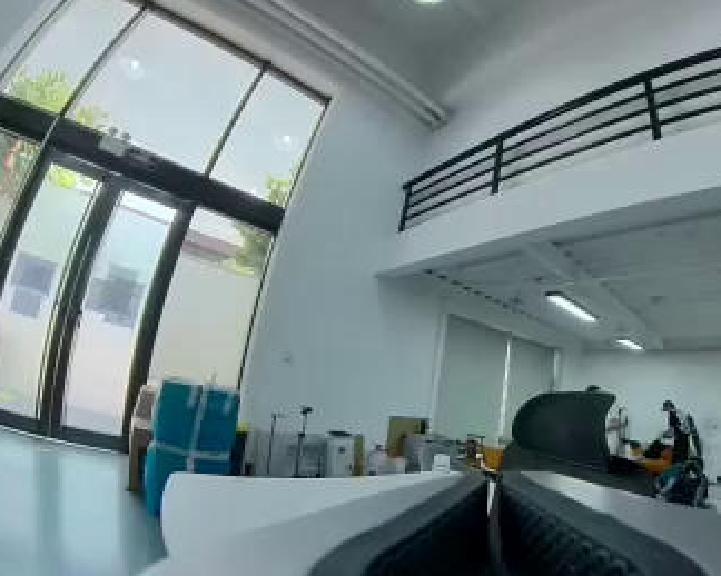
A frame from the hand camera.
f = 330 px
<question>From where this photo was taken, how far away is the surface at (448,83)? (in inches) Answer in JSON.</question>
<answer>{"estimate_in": 158}</answer>
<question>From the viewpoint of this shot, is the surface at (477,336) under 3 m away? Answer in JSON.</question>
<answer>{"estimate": false}</answer>
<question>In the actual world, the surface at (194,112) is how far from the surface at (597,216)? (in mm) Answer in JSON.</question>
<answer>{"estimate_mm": 3862}</answer>
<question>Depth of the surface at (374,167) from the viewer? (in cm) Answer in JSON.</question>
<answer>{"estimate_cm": 413}</answer>
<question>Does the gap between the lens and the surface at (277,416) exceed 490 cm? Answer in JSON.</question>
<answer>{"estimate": false}</answer>
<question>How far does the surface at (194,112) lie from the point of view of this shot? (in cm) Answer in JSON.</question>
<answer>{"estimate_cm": 341}</answer>
